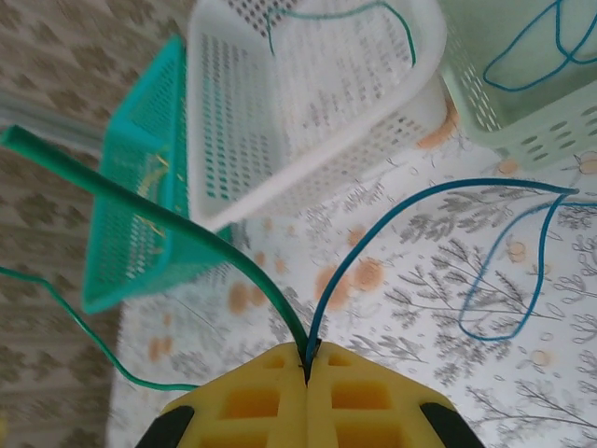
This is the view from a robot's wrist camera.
Camera distance of the spot at pixel (366, 61) (cm)?
=> 37.6 cm
Find the depth of the spot at pixel (233, 29). Answer in cm.
=> 48.9 cm
Estimate the real-world distance between the spot at pixel (410, 313) and the spot at pixel (366, 61). Answer in cm.
=> 25.6 cm
Does the gap between the lens and the spot at pixel (410, 313) exceed 10 cm?
=> Yes
Estimate the distance between the camera and the spot at pixel (429, 158). Answer in cm.
=> 30.5 cm
Which is nearest the camera out of the spot at pixel (295, 20) and the spot at pixel (504, 258)?
=> The spot at pixel (504, 258)
I need the actual distance from the spot at pixel (559, 235) to the spot at pixel (429, 158), not the on-screen one. Answer in cm.
=> 11.4 cm
